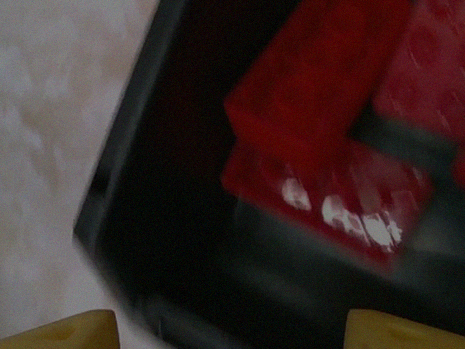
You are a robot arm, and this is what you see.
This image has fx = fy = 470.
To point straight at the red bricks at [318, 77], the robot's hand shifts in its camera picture up.
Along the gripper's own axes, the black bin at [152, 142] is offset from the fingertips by 2.3 cm left, 1.7 cm up and 5.7 cm forward.
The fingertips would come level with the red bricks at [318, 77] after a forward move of 7.9 cm.
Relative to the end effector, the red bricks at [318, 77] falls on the right.
